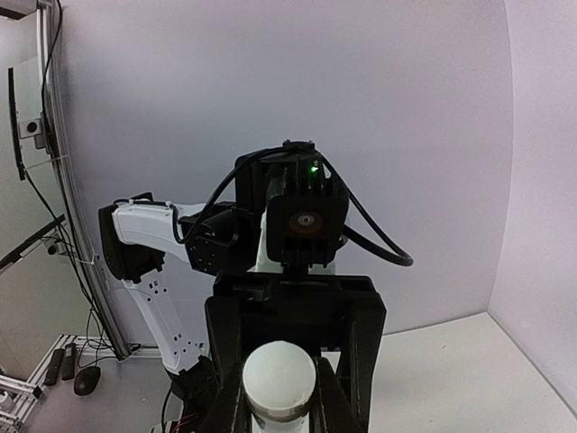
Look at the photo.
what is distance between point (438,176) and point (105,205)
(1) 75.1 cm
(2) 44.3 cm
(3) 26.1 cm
1
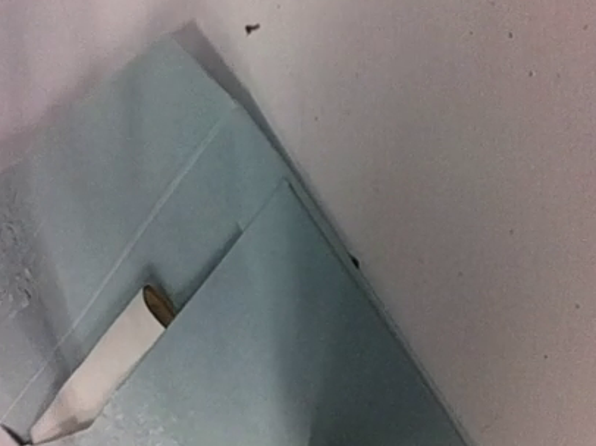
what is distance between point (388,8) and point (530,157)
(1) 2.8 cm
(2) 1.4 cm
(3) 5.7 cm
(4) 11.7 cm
1
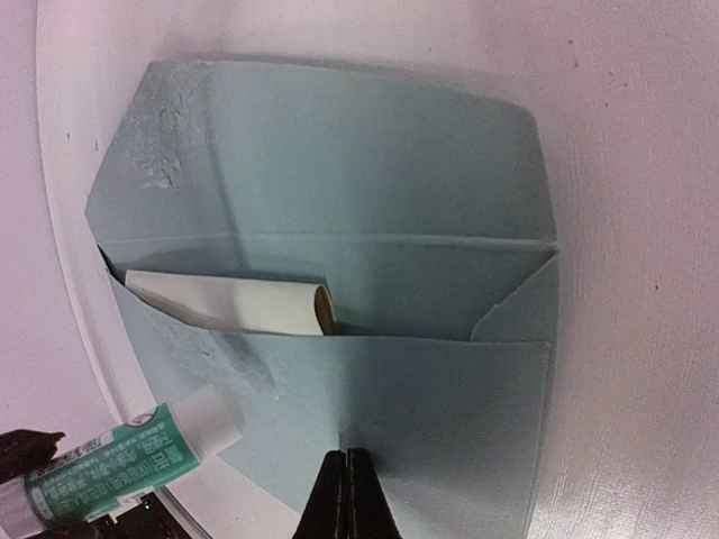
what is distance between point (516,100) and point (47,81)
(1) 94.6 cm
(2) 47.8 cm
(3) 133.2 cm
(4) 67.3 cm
2
